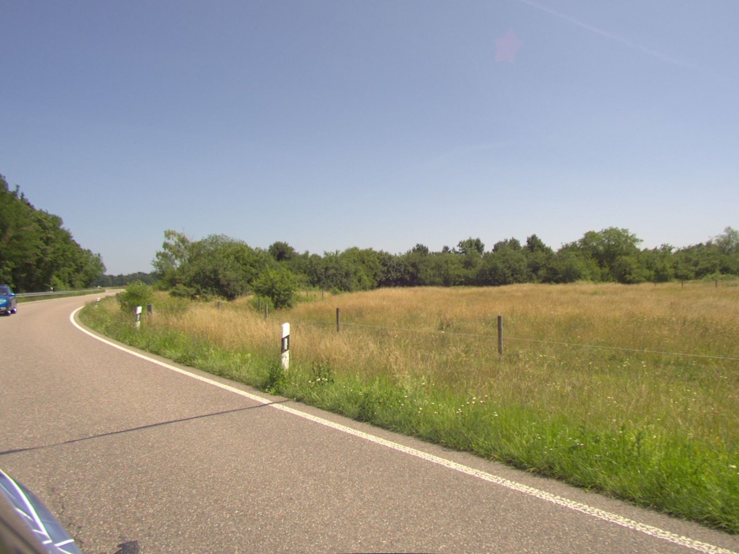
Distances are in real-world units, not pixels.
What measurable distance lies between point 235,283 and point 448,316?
3258 cm

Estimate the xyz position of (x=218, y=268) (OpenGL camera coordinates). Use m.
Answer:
(-16.42, 0.86, -51.07)

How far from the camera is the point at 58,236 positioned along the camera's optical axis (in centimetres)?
6410

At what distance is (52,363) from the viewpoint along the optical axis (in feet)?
29.3

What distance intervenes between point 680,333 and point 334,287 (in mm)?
52960

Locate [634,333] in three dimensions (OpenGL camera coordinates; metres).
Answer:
(9.72, -2.02, -16.43)

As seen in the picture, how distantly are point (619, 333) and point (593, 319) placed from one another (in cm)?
397

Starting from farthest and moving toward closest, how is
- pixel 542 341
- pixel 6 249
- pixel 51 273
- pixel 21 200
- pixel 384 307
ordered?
pixel 51 273, pixel 21 200, pixel 6 249, pixel 384 307, pixel 542 341

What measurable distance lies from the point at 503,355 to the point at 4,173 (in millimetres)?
48291

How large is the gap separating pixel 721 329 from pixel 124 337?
19634mm

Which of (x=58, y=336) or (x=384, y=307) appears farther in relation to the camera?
(x=384, y=307)

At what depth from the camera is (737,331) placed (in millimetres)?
15215

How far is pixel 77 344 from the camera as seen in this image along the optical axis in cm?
1204

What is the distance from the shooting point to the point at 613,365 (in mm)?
12137

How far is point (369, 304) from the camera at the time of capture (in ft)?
97.9

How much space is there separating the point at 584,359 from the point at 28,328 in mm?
17814

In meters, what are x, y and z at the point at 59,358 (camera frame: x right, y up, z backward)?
(-6.17, -1.58, -9.51)

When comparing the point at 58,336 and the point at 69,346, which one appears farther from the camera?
the point at 58,336

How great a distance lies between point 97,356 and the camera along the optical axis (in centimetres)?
1011

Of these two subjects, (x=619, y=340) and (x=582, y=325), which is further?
(x=582, y=325)

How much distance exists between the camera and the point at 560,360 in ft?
37.1

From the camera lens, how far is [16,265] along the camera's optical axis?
5187 centimetres

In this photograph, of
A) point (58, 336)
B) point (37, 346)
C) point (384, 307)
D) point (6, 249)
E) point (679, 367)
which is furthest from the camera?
point (6, 249)
